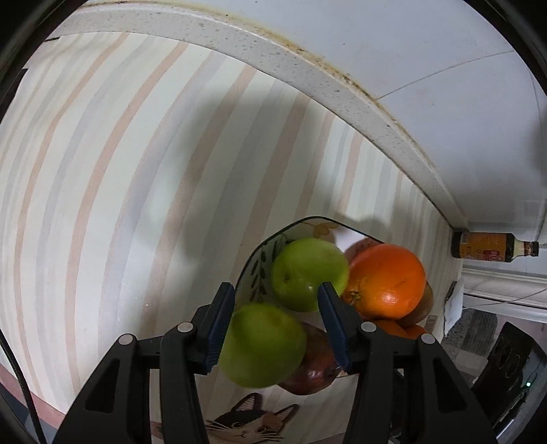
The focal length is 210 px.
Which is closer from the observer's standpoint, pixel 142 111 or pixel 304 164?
pixel 142 111

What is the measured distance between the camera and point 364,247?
0.643ft

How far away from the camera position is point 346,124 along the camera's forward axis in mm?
214

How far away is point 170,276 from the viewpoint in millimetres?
147

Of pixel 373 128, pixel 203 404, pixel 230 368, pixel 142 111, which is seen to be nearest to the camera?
pixel 230 368

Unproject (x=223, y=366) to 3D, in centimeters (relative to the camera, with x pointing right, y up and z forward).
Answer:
(-3.1, -8.0, 10.4)

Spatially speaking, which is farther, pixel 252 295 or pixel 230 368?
pixel 252 295

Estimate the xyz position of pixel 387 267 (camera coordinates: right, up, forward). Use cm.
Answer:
(9.2, -2.9, 15.3)

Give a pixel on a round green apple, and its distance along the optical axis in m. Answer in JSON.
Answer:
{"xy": [262, 345], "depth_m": 0.096}

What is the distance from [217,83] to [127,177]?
11.5cm

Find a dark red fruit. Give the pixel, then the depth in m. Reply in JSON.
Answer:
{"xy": [313, 367], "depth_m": 0.122}

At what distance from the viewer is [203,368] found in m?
0.061

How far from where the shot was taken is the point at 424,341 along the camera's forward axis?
59 mm

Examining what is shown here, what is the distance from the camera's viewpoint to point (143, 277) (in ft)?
0.453

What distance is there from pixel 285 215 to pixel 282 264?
6.0 cm

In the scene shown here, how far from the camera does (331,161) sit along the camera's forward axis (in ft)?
0.676

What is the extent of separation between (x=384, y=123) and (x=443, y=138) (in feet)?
0.274

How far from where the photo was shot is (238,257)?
17.0 centimetres

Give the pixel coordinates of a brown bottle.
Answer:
[492, 248]

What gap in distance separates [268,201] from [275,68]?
13.9 cm
